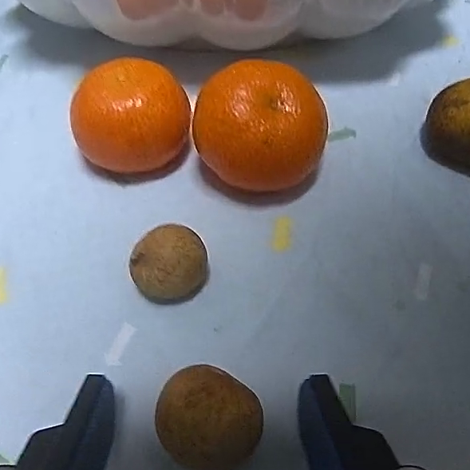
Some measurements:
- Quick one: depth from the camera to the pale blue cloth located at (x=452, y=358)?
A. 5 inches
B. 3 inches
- A
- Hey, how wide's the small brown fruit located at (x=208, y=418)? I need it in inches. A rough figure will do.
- 1 inch
